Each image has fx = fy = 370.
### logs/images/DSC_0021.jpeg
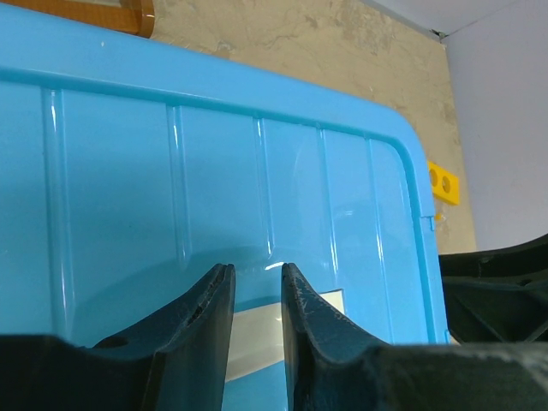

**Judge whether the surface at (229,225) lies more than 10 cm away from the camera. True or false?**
True.

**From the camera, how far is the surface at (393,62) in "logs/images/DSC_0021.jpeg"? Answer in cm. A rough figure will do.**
61 cm.

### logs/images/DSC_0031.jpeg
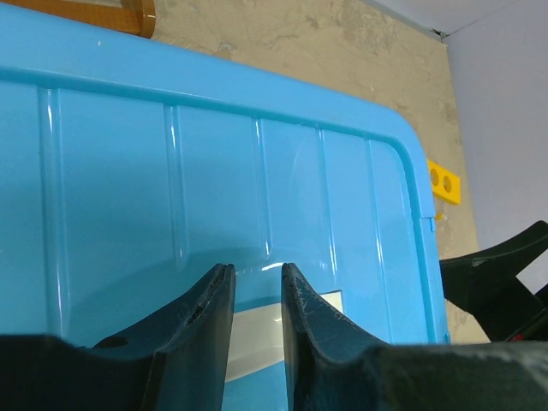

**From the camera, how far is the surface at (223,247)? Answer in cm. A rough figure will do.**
15 cm.

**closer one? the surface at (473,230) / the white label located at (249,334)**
The white label located at (249,334).

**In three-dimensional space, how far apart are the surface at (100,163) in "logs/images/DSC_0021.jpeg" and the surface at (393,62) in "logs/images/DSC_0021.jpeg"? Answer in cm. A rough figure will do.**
60 cm.

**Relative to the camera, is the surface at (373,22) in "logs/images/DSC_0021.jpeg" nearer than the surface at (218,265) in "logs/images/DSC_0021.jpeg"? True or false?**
False.

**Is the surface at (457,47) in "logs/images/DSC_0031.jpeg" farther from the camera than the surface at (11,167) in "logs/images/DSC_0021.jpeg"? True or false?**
True.

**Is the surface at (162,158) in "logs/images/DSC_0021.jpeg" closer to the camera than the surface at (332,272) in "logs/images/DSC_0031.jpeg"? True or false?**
True.

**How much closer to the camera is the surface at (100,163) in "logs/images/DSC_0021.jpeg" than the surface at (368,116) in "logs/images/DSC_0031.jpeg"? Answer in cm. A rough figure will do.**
9 cm.

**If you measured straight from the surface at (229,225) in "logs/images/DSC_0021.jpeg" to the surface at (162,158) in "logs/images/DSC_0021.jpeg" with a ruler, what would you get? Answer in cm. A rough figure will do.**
4 cm.

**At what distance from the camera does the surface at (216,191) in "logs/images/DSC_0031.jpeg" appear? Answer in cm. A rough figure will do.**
15 cm.

